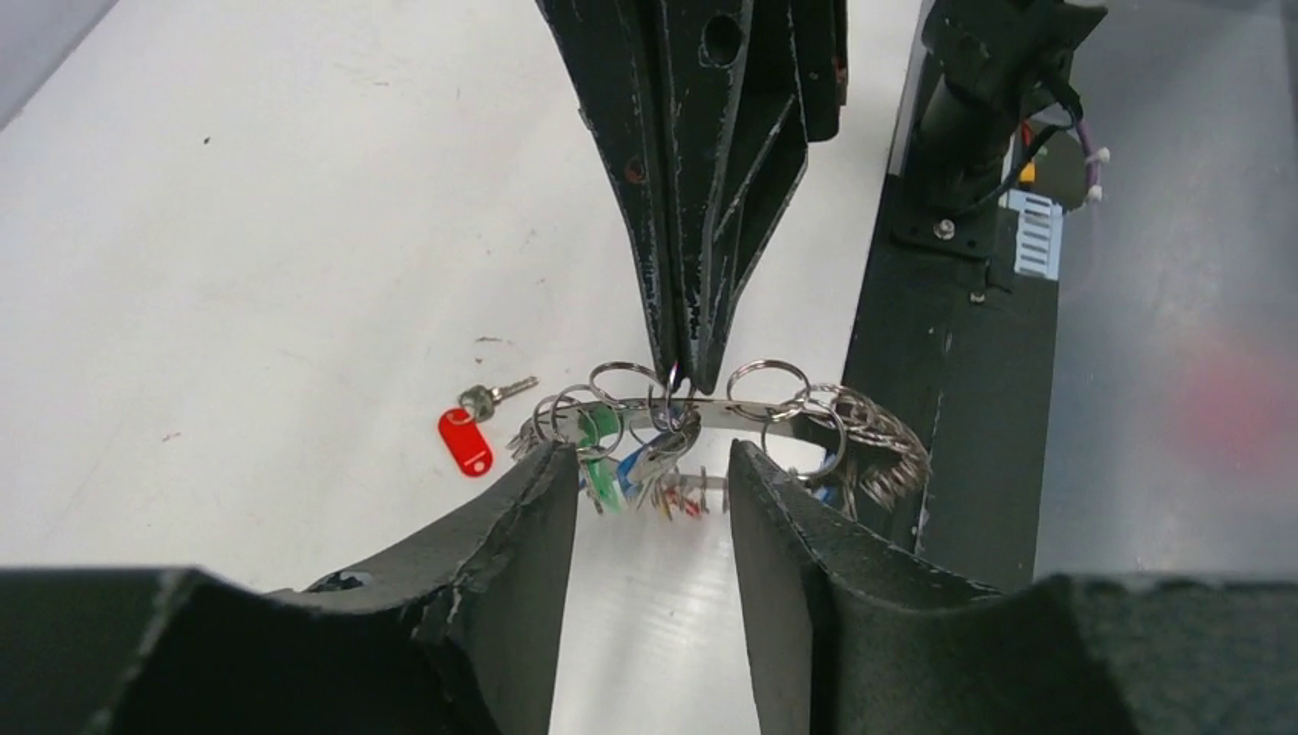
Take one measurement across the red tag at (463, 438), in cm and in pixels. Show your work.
Physical size ≈ 4.7 cm
Opposite edges: (447, 410), (483, 473)
Size in pixels = √((483 − 447)² + (473 − 410)²) = 73 px
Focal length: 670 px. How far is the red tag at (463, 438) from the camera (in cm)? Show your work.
Distance from the camera = focal length × physical size ÷ size in pixels = 670 × 4.7 ÷ 73 = 43.1 cm
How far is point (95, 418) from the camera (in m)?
0.437
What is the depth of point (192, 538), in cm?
40.2
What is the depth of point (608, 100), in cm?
14.5
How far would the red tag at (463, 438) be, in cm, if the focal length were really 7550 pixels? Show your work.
Distance from the camera = focal length × physical size ÷ size in pixels = 7550 × 4.7 ÷ 73 = 486.1 cm
